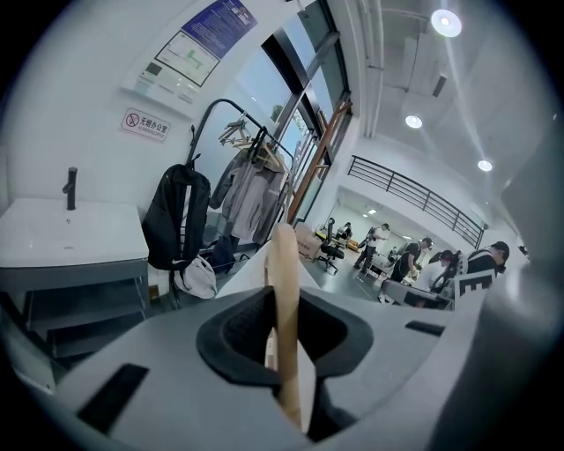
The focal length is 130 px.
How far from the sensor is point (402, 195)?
372.7cm

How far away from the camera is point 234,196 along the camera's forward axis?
1.12 meters

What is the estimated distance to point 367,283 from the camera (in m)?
3.22

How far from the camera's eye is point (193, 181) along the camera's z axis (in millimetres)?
632

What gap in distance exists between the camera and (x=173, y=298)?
84.6 centimetres

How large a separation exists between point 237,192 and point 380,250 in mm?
5393

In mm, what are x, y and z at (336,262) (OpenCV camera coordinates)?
(1658, 1206, 3718)

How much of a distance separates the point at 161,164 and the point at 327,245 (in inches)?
129.18

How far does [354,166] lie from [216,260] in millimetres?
5308

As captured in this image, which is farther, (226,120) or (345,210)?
(345,210)

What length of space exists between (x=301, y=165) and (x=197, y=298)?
243.1 cm

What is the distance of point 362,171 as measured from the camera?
14.133 ft

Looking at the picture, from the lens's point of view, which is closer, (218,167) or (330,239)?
(218,167)

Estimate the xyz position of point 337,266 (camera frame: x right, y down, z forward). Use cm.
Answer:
(165.5, 126.9, 357.2)

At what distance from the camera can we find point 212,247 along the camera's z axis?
1580 mm

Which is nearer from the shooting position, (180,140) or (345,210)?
(180,140)

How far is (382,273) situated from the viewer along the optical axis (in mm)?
3899
